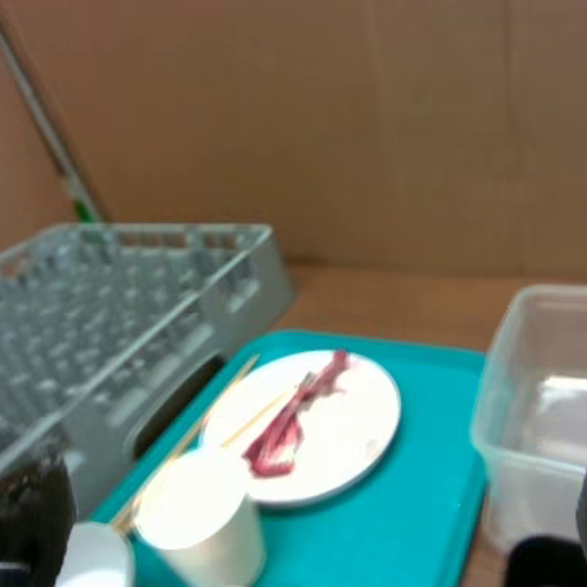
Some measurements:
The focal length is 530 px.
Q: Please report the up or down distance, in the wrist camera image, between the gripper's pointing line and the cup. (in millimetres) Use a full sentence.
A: In gripper coordinates, the vertical delta from the gripper's pointing axis to the cup is 207 mm down.
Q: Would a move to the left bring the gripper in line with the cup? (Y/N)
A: Y
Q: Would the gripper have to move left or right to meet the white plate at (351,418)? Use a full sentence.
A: Compared with the jaws, the white plate at (351,418) is off to the right.
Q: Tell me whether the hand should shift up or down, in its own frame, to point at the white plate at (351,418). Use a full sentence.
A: For pointing at the white plate at (351,418), the required vertical shift in the gripper's frame is down.
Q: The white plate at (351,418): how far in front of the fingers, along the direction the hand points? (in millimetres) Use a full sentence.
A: Depth-wise, along the approach, the white plate at (351,418) lies in front of the fingers by 331 mm.
